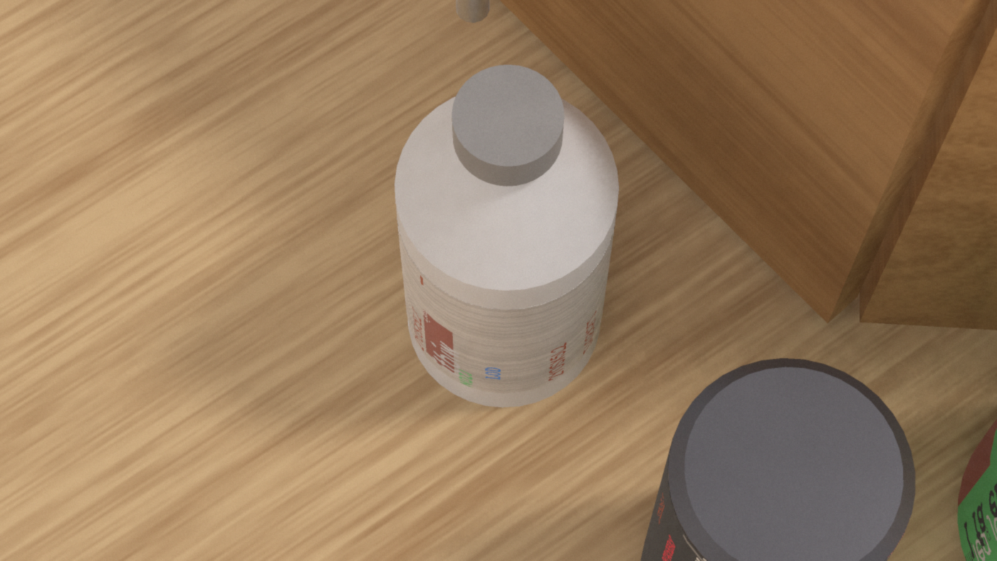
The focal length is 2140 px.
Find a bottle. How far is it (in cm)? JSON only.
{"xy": [505, 238], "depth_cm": 59.1}
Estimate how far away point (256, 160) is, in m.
0.733
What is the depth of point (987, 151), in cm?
58.5
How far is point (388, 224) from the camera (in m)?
0.725
